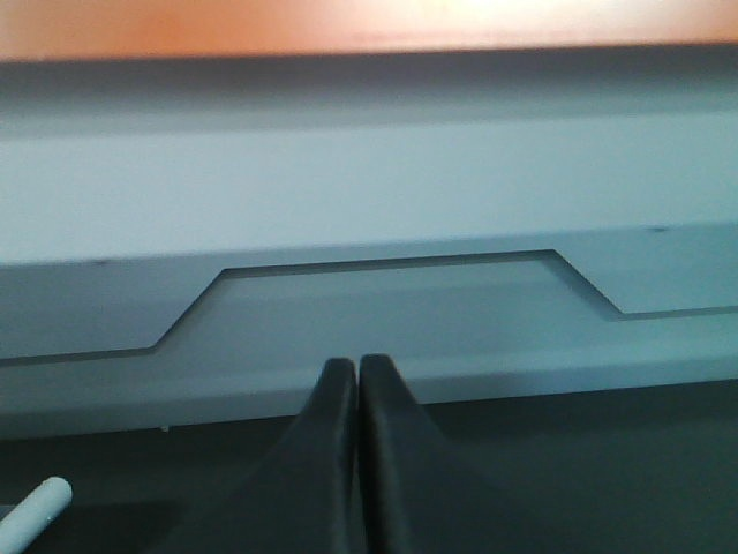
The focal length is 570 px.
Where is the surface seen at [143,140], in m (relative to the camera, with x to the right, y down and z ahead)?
(-0.228, -0.119, 0.614)

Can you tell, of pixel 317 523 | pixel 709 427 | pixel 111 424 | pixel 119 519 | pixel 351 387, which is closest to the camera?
pixel 317 523

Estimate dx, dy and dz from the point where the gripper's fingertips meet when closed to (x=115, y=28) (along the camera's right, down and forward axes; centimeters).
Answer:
(-21.7, -23.2, 39.7)

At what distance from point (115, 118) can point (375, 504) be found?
60.8 centimetres

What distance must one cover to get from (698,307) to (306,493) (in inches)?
39.34

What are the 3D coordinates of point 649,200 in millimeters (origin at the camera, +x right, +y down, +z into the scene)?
(348, -60, 677)

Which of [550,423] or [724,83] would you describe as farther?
[550,423]

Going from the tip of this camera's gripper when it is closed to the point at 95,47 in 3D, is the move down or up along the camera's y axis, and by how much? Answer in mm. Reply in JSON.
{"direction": "up", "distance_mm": 216}

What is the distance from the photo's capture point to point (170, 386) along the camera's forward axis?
857 mm

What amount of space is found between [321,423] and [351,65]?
56.6cm

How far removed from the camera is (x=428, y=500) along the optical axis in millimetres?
68

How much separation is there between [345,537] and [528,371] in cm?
89.6

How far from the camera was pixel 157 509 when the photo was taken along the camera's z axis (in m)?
0.622

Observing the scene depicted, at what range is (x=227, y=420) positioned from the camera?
86.9cm

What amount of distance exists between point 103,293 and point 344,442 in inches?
32.28

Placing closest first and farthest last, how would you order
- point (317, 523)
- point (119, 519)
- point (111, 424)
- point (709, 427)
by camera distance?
point (317, 523) → point (119, 519) → point (709, 427) → point (111, 424)

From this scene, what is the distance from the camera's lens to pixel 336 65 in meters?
0.607

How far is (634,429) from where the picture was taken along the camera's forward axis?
0.759 metres

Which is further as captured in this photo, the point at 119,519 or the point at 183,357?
the point at 183,357

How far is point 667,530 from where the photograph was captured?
52.7 centimetres

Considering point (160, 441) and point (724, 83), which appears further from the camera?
point (160, 441)

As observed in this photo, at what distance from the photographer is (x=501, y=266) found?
0.880 m

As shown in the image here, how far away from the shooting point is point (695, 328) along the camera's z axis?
91.8 centimetres

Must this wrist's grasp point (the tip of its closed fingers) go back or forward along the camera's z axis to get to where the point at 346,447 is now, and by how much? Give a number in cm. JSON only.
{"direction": "back", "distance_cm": 3.4}

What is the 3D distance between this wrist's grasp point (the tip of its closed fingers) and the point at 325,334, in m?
0.757

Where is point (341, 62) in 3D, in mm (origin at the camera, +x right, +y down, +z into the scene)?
(-15, -200, 606)

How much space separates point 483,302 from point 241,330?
37.5 cm
